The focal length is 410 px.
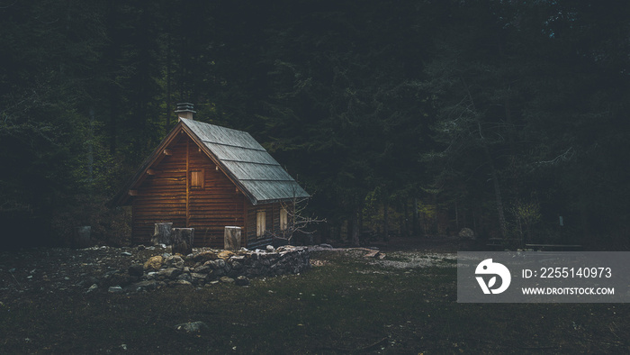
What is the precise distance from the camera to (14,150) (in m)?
16.5

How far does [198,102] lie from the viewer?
37.0 m

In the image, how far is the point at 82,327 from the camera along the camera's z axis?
8.68 m

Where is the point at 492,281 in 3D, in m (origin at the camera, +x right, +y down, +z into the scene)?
(6.65, 3.89, 15.27)

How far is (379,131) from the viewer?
2877cm

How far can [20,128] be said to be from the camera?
16234mm

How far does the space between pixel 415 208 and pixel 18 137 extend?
30.9m

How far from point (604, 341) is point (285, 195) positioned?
16181mm

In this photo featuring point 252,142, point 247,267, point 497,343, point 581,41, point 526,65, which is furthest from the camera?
point 252,142

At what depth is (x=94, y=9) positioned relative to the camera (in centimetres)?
2931

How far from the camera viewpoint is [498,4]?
86.5 feet

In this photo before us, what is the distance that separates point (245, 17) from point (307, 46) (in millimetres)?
8436

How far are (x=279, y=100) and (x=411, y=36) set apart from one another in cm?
1123

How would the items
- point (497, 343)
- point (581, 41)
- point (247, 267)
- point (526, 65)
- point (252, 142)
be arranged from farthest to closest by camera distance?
point (252, 142) > point (526, 65) > point (581, 41) > point (247, 267) > point (497, 343)

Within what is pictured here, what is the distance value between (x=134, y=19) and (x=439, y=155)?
91.8 ft

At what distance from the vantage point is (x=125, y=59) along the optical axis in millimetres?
32750

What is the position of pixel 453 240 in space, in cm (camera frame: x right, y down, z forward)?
(1147, 519, 3391)

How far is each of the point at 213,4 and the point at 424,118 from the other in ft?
72.7

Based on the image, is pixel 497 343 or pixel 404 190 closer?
pixel 497 343

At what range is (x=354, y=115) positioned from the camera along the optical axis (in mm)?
27609

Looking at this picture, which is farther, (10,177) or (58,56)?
(58,56)

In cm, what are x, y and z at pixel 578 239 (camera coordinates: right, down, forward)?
(1332, 312, 2067)

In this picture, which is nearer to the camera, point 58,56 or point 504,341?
point 504,341
